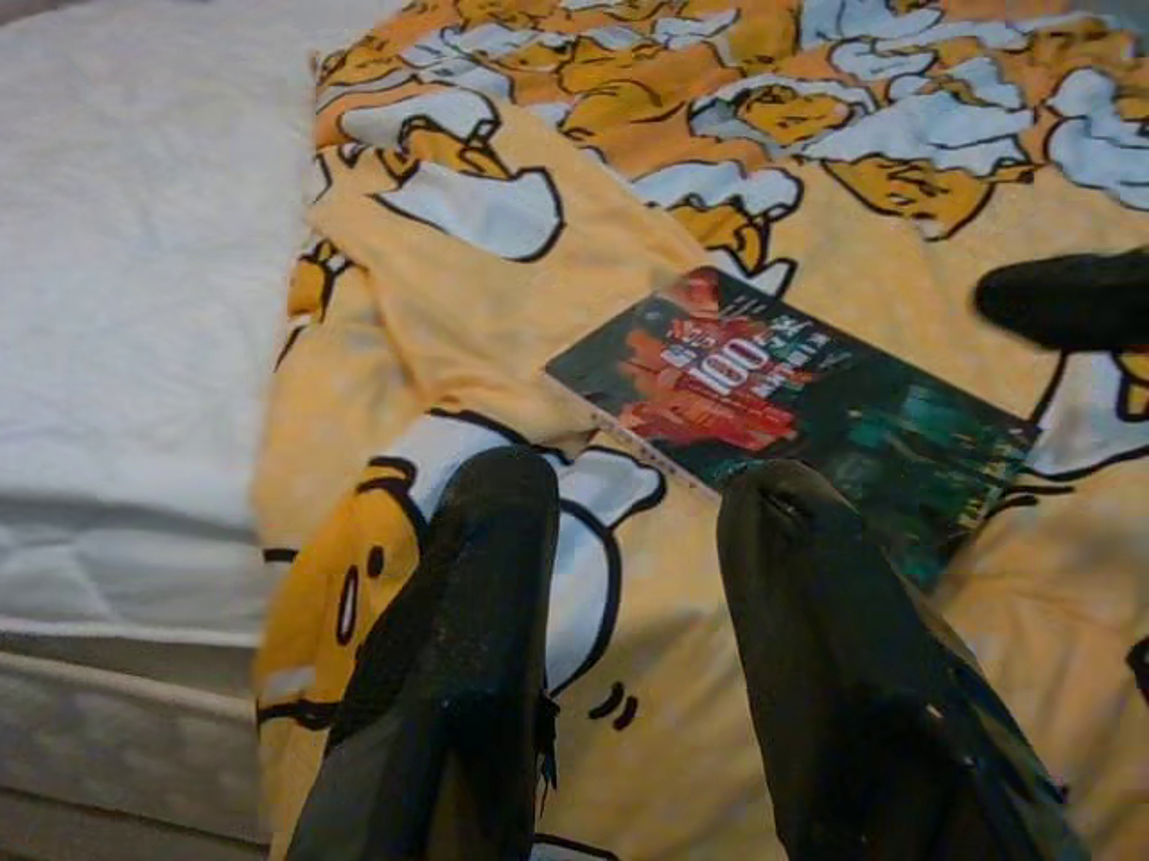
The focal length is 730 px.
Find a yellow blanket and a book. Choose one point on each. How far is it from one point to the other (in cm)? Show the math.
Yellow blanket: pixel (528, 160), depth ~ 50.2 cm
Book: pixel (711, 375), depth ~ 36.7 cm
Offset across the image ~ 18.9 cm
Depth offset = 50.2 - 36.7 = 13.5 cm
Straight-line distance = sqrt(offset across the image**2 + depth offset**2) = sqrt(18.9**2 + 13.5**2) = 23.2 cm
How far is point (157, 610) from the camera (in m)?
0.38
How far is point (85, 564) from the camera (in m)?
0.38
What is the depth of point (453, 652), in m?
0.06
